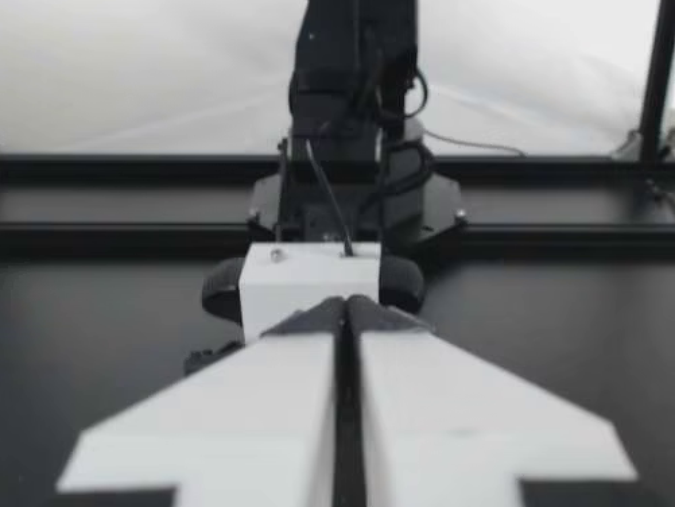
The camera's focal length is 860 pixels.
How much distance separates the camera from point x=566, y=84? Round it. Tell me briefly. Depth: 96 cm.
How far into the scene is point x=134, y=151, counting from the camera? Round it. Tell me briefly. Depth: 102 cm.
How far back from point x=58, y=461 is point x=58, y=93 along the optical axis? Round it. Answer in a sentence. Depth difference is 45 cm.
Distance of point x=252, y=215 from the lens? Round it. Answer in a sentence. I'd say 78 cm.
